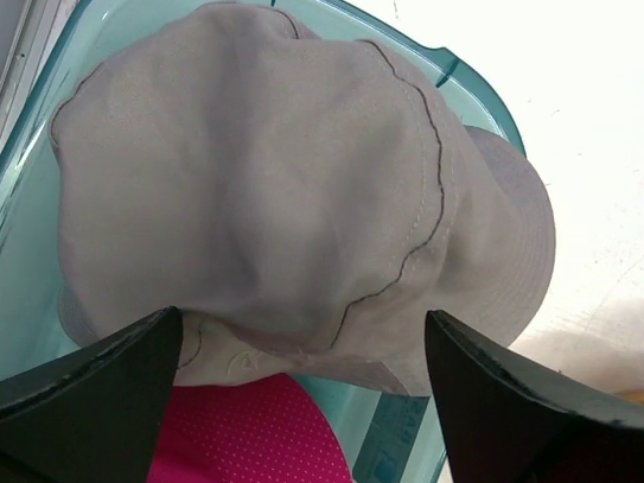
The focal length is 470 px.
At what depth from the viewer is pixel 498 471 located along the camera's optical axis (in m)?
0.088

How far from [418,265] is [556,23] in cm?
32.4

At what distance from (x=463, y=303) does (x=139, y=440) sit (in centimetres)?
14.4

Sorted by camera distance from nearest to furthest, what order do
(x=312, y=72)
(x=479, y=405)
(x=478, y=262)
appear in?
1. (x=479, y=405)
2. (x=312, y=72)
3. (x=478, y=262)

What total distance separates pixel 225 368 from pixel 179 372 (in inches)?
0.80

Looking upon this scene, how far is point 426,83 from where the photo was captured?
0.155m

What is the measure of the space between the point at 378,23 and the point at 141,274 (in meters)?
0.178

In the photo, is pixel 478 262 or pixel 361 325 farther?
pixel 478 262

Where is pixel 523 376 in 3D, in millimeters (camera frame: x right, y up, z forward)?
(39, -26, 88)

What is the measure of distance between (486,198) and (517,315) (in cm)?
8.6

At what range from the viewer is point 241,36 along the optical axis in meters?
0.151

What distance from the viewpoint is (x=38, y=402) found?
0.074 m

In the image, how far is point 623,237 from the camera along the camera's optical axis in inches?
14.88

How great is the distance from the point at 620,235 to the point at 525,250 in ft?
0.697

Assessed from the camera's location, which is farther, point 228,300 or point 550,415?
point 228,300

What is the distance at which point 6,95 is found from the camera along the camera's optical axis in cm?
30.2

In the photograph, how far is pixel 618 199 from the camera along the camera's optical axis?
0.378 m

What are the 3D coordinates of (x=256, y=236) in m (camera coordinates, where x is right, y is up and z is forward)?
(-0.019, 0.001, 0.139)

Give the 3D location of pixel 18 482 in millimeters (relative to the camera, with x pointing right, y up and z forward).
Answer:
(-46, -37, 68)

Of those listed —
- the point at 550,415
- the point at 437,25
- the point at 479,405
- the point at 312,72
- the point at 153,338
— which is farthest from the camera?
the point at 437,25

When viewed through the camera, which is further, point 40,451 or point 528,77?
point 528,77

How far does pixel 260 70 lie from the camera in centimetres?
14.5

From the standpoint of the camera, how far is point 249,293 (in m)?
0.142
